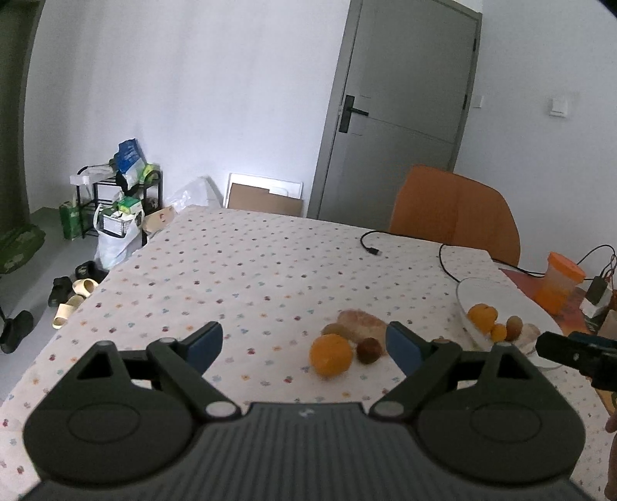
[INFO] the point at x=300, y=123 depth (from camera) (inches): 60
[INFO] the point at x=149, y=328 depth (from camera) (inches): 10
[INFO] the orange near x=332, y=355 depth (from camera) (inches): 9
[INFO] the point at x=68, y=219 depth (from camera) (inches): 57
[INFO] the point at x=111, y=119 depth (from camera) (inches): 55
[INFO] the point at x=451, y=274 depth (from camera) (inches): 19
